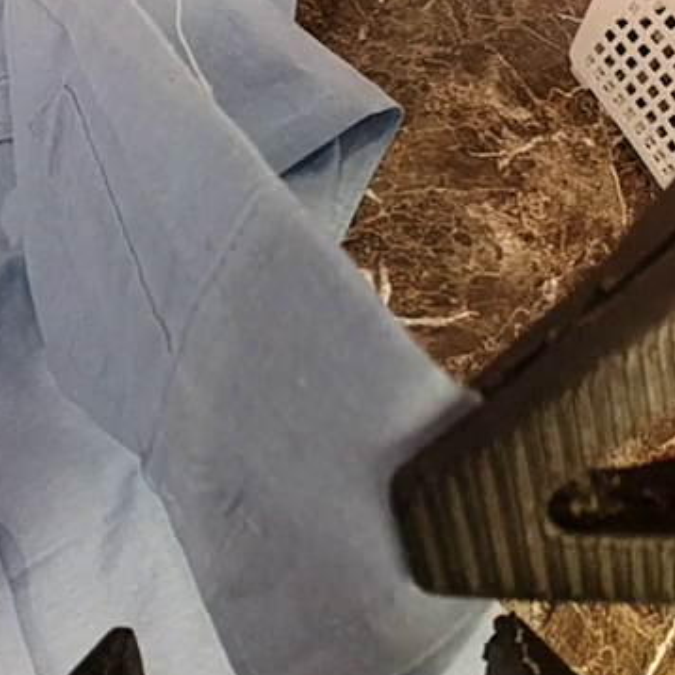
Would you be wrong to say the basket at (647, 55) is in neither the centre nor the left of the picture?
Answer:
No.
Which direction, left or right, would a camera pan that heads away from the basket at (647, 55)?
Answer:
Left.
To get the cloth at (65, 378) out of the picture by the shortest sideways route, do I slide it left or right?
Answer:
Left.
